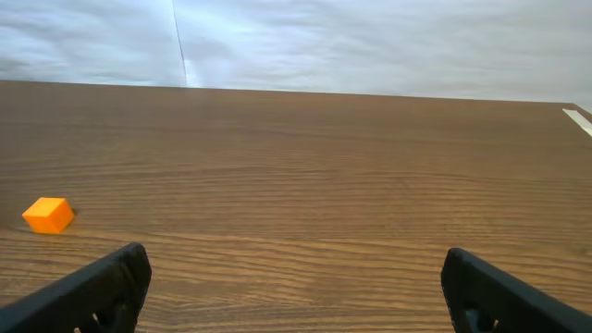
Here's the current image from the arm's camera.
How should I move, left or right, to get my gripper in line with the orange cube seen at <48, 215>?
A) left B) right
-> A
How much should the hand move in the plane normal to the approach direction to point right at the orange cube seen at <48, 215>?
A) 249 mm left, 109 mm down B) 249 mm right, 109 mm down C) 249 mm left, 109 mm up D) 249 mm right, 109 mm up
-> A
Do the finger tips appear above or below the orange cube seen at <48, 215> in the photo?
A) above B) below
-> B
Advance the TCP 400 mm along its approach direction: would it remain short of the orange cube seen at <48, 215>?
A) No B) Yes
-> A
